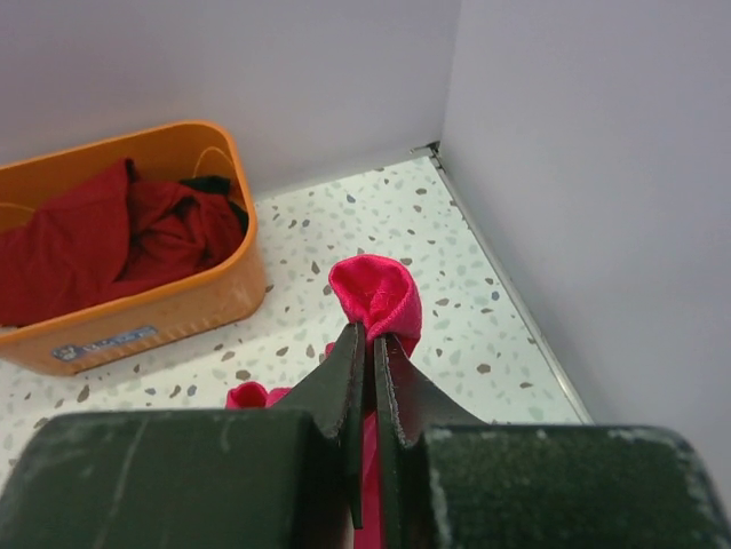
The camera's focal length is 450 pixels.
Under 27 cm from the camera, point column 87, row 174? no
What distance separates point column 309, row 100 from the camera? 70.0 cm
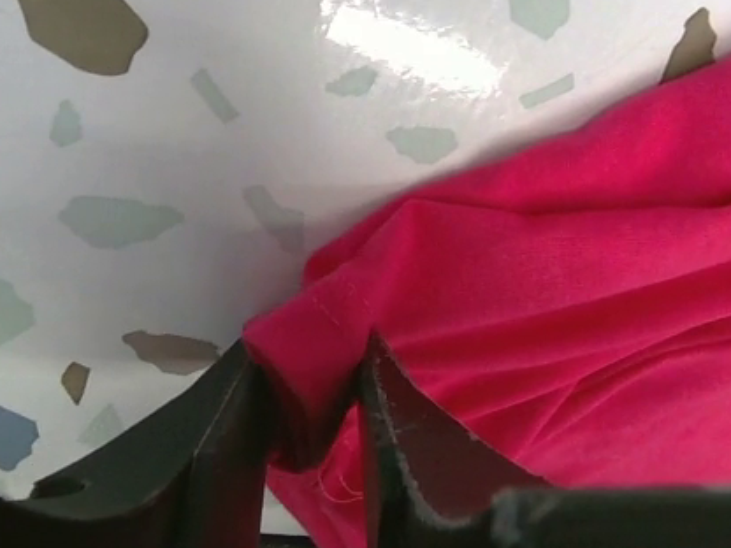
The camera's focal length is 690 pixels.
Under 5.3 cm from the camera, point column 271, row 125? no
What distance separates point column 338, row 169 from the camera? 12.7 cm
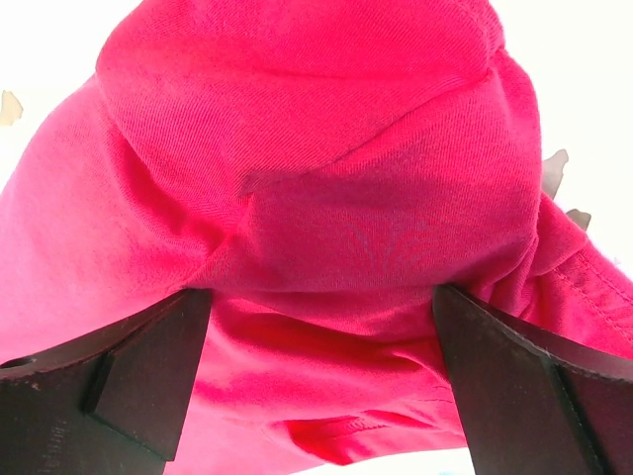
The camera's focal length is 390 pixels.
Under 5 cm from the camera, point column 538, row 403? no
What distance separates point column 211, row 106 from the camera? 9.8 cm
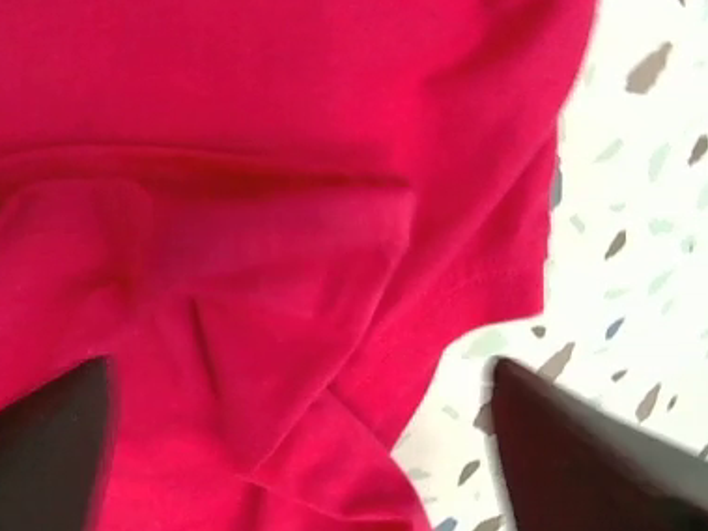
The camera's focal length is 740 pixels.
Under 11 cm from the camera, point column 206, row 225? no
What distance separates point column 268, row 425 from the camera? 21.6 cm
